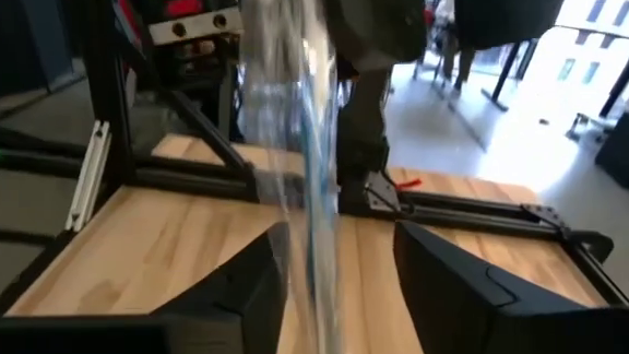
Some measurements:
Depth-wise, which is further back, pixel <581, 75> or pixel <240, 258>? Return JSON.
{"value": "pixel <581, 75>"}

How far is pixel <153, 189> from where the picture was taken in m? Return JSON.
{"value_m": 0.56}

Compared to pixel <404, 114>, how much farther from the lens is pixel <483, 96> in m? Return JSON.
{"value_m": 0.66}

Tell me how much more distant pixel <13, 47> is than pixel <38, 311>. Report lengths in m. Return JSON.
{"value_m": 2.18}

